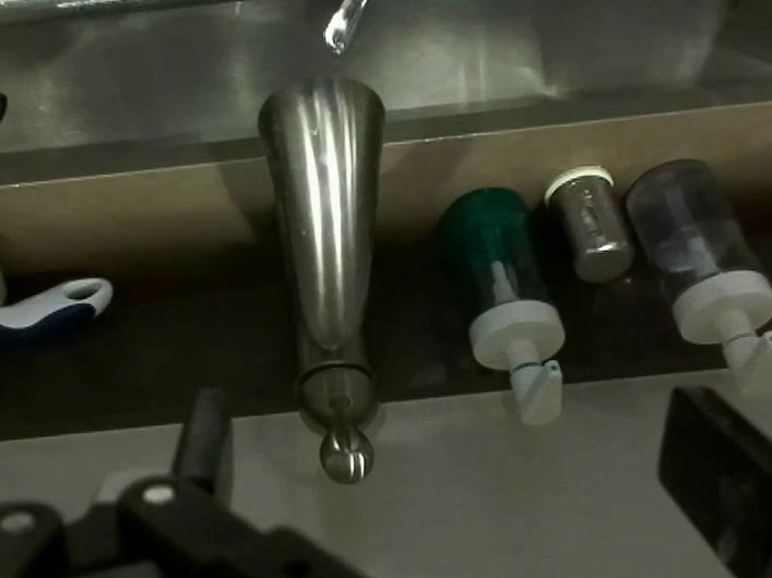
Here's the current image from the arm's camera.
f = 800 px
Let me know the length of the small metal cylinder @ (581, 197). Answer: That's around 8.1 cm.
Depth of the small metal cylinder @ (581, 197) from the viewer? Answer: Close to 54.1 cm.
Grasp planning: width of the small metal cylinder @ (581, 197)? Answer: I'd say 3.7 cm.
